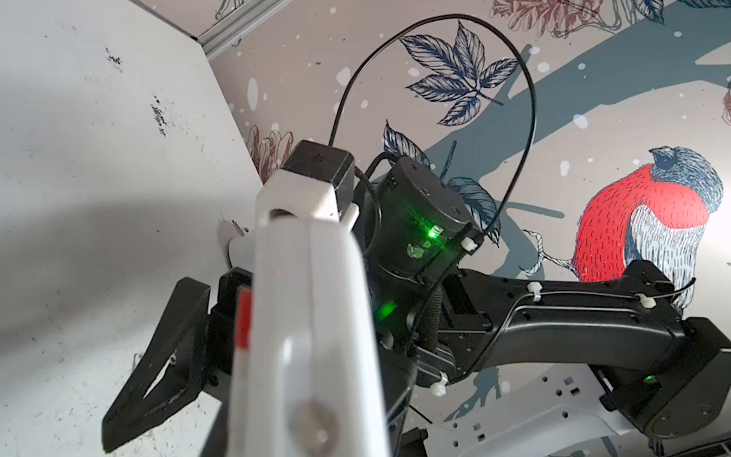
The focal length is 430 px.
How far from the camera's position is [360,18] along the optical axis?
82.9 cm

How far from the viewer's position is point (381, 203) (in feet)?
0.925

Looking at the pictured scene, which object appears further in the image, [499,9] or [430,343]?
[499,9]

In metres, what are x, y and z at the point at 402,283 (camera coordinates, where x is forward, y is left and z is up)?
(0.298, -0.021, -0.032)

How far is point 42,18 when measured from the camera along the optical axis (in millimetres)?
393

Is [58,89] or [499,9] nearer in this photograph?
[58,89]

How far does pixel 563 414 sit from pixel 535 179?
0.414 meters

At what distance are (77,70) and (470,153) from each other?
0.642 m

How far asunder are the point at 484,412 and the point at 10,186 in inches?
20.03

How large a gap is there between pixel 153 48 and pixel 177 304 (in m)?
0.551

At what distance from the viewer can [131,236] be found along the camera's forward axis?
406 mm

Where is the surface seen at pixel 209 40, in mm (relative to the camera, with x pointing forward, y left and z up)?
(862, 343, 387)

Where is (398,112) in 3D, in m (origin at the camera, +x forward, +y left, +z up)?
(0.829, -0.058, 0.211)

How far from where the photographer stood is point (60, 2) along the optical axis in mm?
430

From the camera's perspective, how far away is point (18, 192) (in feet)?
0.971

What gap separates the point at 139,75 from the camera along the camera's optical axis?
0.543 meters

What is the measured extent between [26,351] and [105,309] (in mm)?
79

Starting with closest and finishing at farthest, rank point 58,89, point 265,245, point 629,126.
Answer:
point 265,245
point 58,89
point 629,126

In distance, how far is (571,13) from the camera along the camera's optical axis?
2.513 feet

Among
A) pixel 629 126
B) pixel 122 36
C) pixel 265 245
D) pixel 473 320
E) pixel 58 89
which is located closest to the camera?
pixel 265 245

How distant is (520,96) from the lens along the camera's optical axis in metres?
0.790

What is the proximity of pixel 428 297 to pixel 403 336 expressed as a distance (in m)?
0.031

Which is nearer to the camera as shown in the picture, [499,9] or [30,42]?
[30,42]
